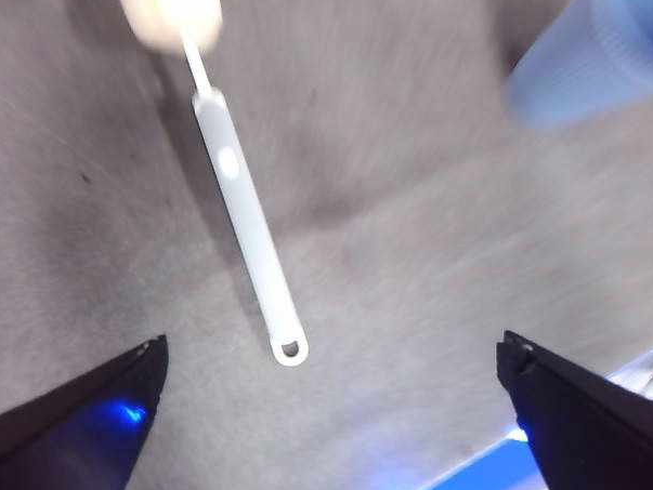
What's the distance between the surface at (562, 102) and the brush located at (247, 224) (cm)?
21.0 cm

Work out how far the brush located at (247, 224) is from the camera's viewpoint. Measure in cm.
28.6 cm

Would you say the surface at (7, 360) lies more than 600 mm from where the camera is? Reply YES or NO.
NO

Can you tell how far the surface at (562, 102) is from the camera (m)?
0.309 m

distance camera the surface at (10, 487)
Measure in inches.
2.3 in

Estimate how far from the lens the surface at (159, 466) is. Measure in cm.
9.7 cm

